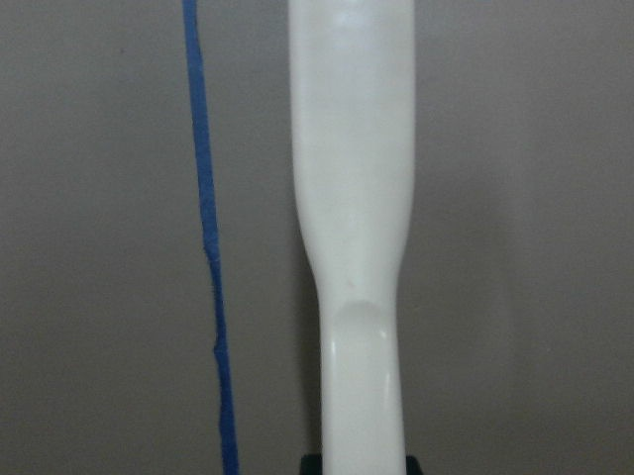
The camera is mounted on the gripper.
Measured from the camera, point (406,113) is 14.5 cm away.
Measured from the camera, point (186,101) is 29.2 cm away.
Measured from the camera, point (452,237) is 28.6 cm away.
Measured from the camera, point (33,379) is 29.4 cm away.
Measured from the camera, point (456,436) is 28.4 cm away.
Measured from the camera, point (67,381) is 29.3 cm away.
